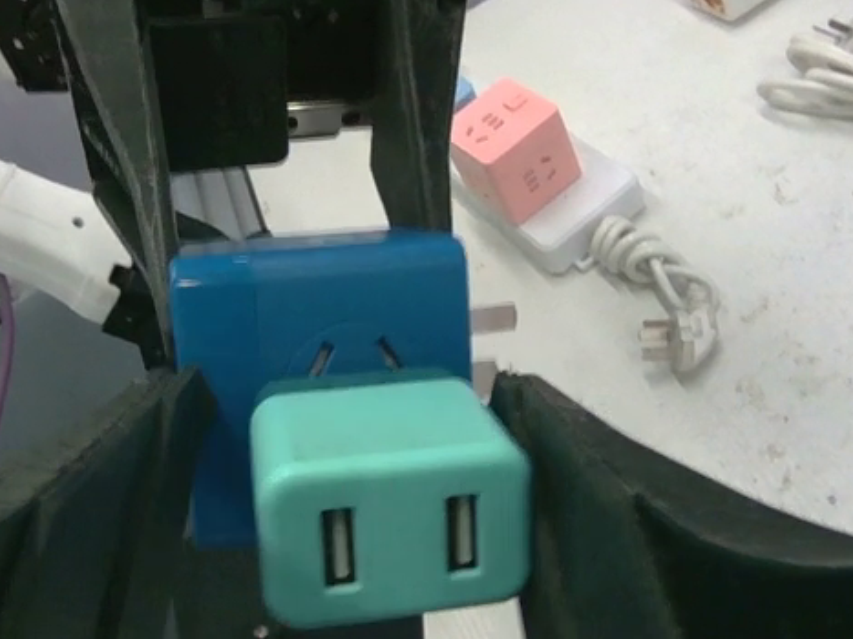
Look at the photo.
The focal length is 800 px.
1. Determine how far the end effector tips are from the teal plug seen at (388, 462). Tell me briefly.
The distance separating the teal plug seen at (388, 462) from the fingertips is 3.8 centimetres.
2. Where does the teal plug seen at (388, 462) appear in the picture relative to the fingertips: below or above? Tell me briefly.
In the picture, the teal plug seen at (388, 462) is below the fingertips.
